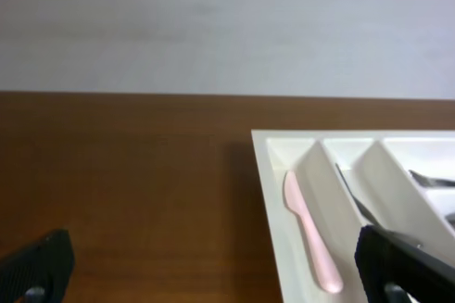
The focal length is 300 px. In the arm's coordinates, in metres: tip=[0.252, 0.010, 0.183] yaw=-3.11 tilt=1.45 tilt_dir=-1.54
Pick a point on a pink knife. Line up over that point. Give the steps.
Pink knife: at (313, 238)
Spot straight below the gripper: below the picture
Error right in the picture ≈ 0.112 m
Error up in the picture ≈ 0.155 m
Picture right, in the arm's axes = (cos(yaw), sin(yaw)) = (cos(-3.11), sin(-3.11)) = (-1.000, -0.032)
Picture up, in the arm's axes = (-sin(yaw), cos(yaw)) = (0.032, -1.000)
Move = error right × picture right + error up × picture up = 0.112 × (-1.000, -0.032) + 0.155 × (0.032, -1.000) = (-0.107, -0.159) m
Goal = tip + move = (0.252, 0.010) + (-0.107, -0.159) = (0.145, -0.149) m
Length of the move = √((-0.107)² + (-0.159)²) = 0.192 m
Lined up before moving (within 0.02 m)? 0.192 ≥ 0.02, so no
